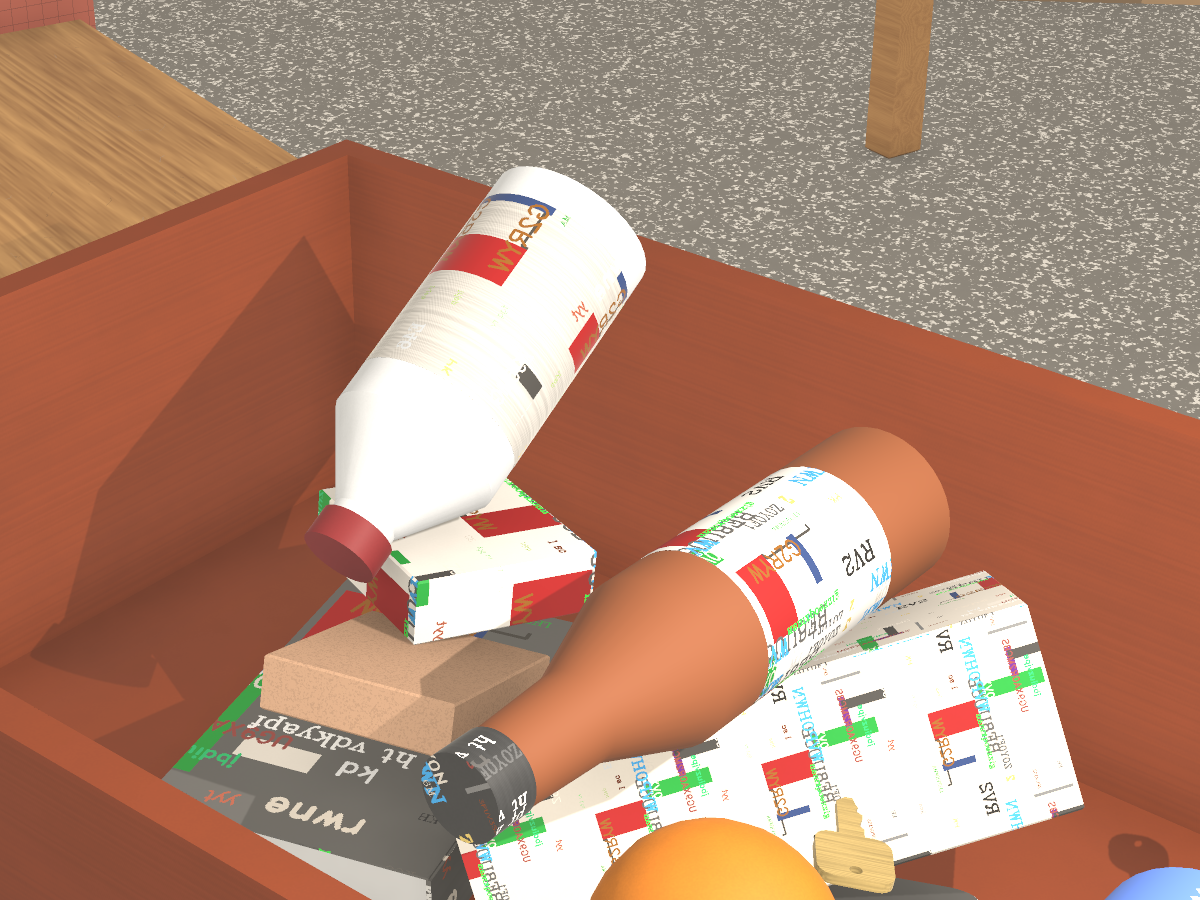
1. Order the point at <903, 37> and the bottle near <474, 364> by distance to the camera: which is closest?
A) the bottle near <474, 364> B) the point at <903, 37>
A
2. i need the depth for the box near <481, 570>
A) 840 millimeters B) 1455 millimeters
A
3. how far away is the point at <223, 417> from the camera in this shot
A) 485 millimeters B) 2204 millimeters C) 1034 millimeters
C
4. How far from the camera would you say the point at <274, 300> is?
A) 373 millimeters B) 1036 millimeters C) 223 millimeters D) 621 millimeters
B
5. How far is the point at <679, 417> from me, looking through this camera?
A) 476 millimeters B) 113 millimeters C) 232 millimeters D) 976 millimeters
D
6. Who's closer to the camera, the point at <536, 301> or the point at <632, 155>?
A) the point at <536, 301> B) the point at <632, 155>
A
